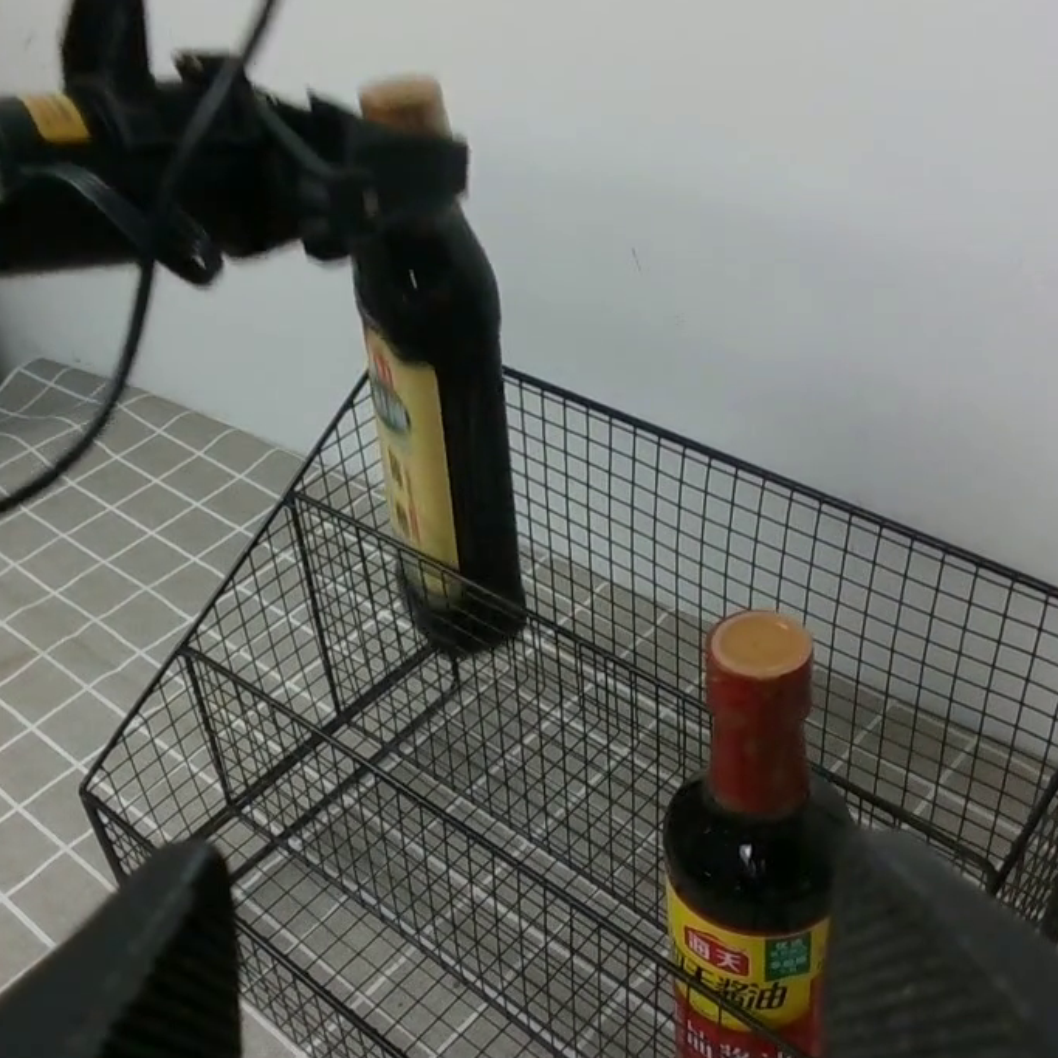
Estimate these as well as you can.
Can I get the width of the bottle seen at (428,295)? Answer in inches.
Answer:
2.2 in.
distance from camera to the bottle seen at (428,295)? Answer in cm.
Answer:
54.9 cm.
